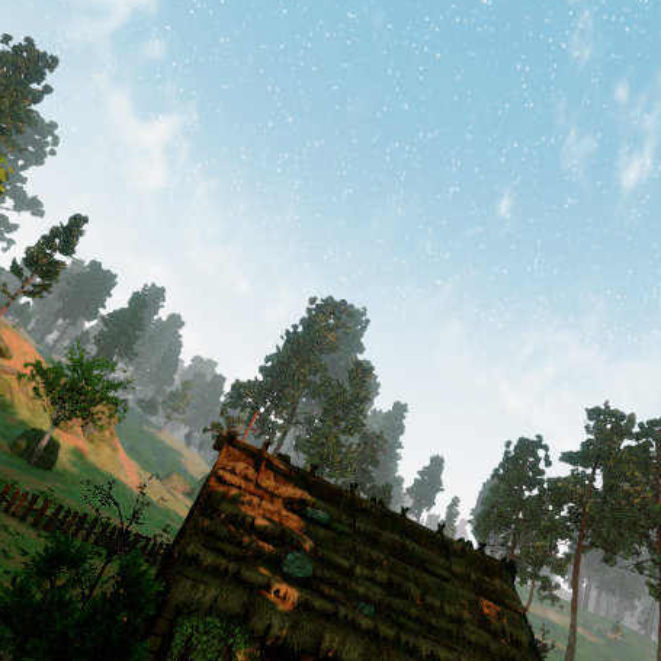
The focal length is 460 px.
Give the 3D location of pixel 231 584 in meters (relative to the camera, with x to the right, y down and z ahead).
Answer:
(-2.52, 6.54, 11.19)

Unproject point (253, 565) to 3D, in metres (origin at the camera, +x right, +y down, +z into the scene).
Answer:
(-2.10, 6.47, 12.01)

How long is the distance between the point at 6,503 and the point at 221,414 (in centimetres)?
4150

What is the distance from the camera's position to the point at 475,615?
14637 millimetres

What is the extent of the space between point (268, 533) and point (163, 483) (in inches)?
2504

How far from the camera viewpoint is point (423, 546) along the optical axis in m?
16.4

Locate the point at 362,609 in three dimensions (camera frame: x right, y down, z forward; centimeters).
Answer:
(91, 797, 1242)

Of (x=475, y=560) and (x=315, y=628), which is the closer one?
(x=315, y=628)

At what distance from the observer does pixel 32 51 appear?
245 ft

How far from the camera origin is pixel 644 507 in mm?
55842

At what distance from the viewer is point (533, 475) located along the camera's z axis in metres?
62.9

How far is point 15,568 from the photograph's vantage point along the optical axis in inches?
665

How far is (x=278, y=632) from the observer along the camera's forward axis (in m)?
10.8

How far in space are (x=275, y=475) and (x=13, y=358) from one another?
149 ft

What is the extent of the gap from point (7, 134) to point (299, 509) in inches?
3146

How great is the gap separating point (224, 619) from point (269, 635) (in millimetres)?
1194

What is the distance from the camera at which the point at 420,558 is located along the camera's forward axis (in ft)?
51.6

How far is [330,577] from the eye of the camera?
1282 centimetres

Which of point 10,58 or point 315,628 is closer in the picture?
point 315,628

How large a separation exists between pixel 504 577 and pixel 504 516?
4612cm

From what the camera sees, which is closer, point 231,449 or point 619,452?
point 231,449

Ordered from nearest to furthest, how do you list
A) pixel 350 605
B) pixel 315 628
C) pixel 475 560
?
pixel 315 628 < pixel 350 605 < pixel 475 560

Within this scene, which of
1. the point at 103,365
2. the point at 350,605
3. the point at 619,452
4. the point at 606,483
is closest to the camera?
the point at 350,605
